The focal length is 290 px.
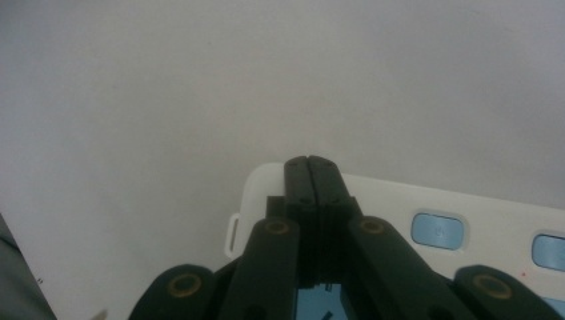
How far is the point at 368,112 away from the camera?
14.1 centimetres

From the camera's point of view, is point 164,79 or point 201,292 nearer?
point 201,292

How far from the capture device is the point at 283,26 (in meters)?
0.15

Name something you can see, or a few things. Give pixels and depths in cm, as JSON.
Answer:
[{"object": "white power strip", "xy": [400, 214], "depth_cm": 10.7}]

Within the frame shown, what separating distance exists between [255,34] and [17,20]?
0.14m

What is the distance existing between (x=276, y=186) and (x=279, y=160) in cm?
3.5

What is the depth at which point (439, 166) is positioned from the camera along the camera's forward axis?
0.14 m

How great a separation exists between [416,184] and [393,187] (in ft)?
0.11

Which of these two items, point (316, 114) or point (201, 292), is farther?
point (316, 114)

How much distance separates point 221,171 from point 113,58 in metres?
0.09

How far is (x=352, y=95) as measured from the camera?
143 mm

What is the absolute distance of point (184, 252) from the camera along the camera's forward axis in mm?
142

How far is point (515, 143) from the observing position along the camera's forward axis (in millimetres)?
134

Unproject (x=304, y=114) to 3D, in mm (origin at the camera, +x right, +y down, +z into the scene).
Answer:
(11, -23, 144)

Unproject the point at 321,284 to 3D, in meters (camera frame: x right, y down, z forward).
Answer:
(0.012, 0.036, 0.084)

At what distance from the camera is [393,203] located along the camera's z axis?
0.11 m

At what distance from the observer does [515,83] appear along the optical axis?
0.14m
